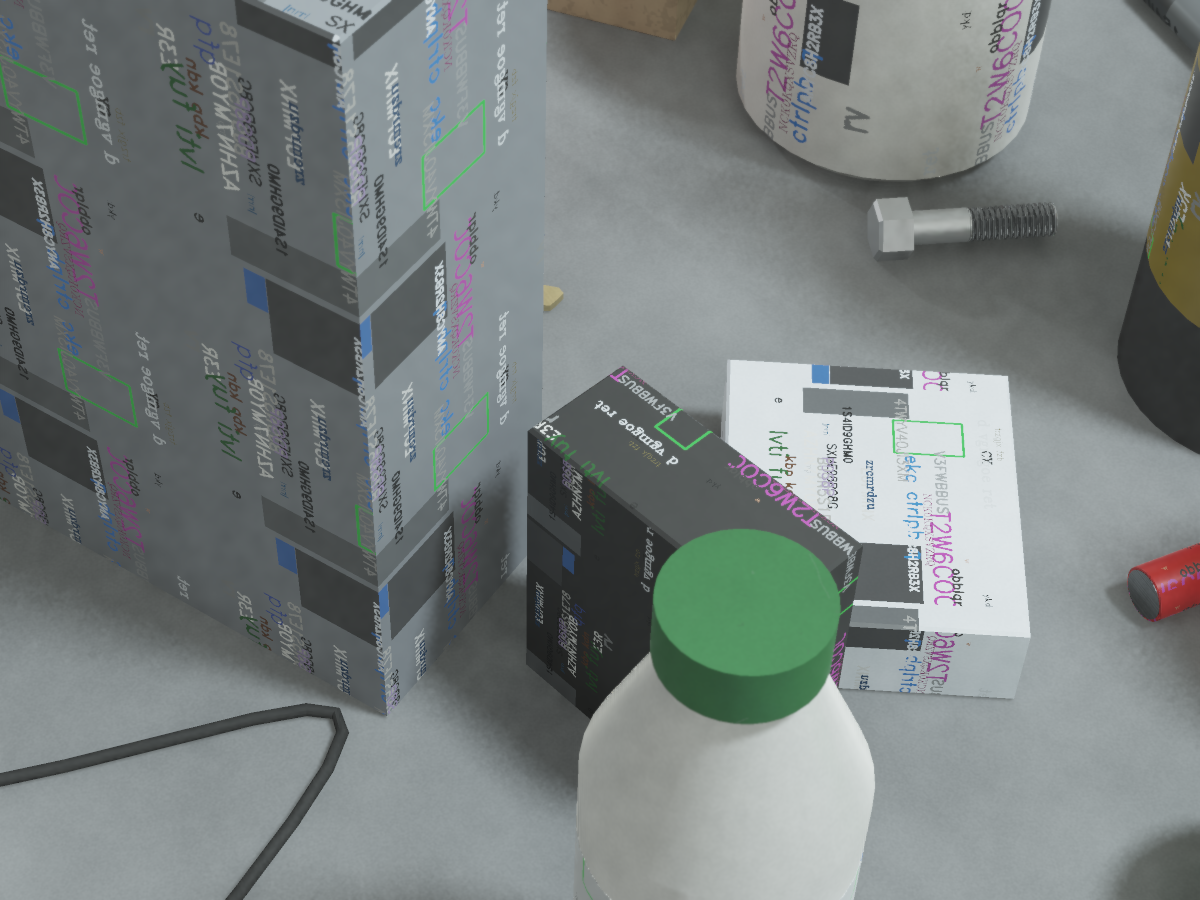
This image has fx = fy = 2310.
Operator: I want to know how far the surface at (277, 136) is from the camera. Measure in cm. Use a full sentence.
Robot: Along the camera's viewing axis, the surface at (277, 136) is 42.4 cm out.
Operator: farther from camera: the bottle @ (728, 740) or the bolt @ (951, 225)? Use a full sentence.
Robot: Of the bottle @ (728, 740) and the bolt @ (951, 225), the one sitting further away is the bolt.
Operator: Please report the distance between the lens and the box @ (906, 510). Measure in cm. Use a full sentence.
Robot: From the viewpoint of this photo, the box @ (906, 510) is 55.9 cm away.
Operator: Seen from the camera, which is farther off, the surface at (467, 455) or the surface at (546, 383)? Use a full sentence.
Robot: Measured from the camera, the farther of the surface at (467, 455) and the surface at (546, 383) is the surface at (546, 383).
